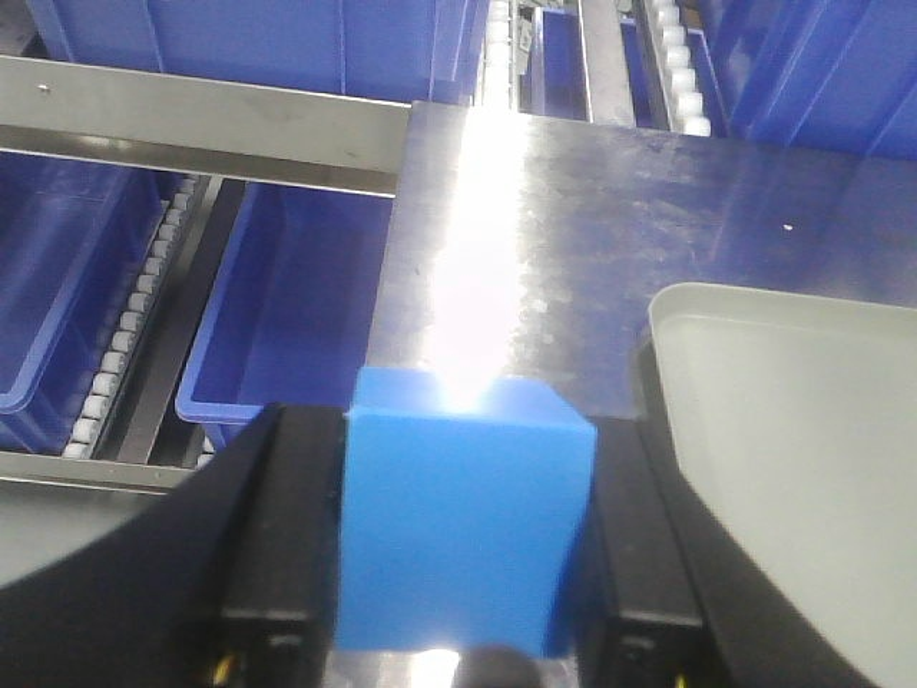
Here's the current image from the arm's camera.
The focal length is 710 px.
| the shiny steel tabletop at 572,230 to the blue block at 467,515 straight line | 35 cm |
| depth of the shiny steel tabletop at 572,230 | 43 cm |
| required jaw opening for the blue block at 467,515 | 3 cm |
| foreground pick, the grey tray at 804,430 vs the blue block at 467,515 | The blue block |
